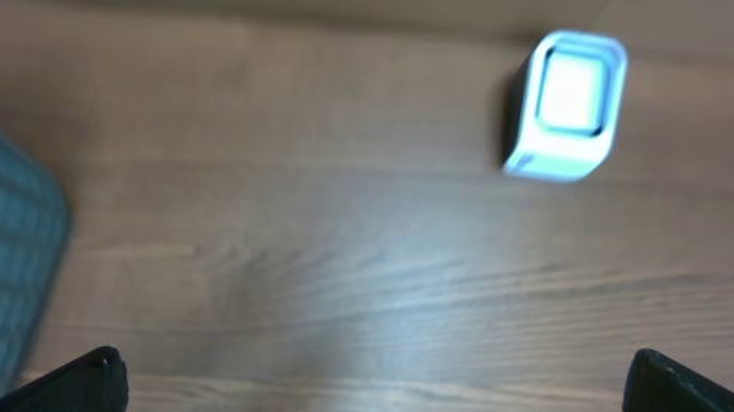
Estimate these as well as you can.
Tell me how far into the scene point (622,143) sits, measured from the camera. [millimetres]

527 millimetres

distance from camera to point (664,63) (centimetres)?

55.6 centimetres

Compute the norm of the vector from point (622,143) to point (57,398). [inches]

22.6 inches

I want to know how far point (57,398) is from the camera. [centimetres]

7.5 centimetres

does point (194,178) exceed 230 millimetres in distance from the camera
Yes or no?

yes

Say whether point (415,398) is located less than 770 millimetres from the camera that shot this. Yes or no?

yes

